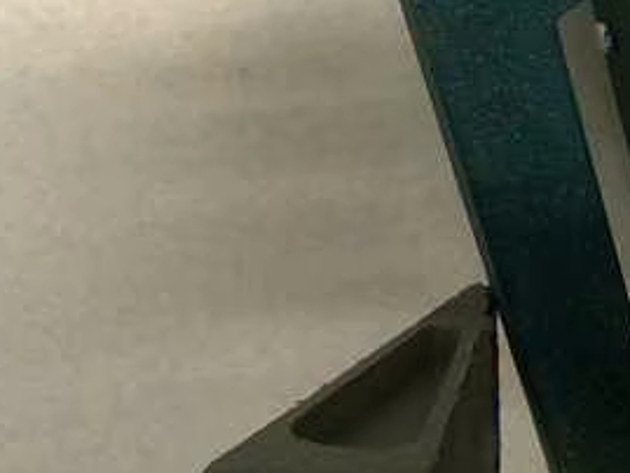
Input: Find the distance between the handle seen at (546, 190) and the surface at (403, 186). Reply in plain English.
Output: ~0.091 m
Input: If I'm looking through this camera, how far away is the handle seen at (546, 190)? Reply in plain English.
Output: 0.114 m, roughly.
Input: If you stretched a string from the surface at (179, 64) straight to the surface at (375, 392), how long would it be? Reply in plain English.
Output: 0.110 m or so.
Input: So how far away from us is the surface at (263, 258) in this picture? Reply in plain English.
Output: It's 0.210 m away.
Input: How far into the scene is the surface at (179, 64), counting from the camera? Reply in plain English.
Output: Its depth is about 0.196 m.
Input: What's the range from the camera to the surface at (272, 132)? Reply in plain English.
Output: It's about 0.201 m away.
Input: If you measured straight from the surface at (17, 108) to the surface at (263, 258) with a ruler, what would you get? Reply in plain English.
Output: Straight line: 0.054 m.
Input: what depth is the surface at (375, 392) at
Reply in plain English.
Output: Depth: 0.102 m.
